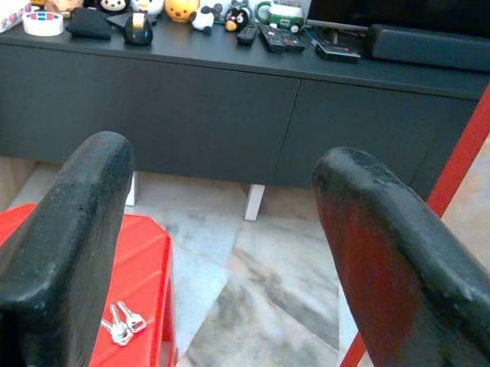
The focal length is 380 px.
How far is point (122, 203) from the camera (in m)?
0.097
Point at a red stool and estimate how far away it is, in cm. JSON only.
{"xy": [142, 266], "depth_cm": 50.2}
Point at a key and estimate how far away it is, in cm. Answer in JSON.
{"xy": [136, 323], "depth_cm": 42.9}
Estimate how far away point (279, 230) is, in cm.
118.4
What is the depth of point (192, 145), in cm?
96.1
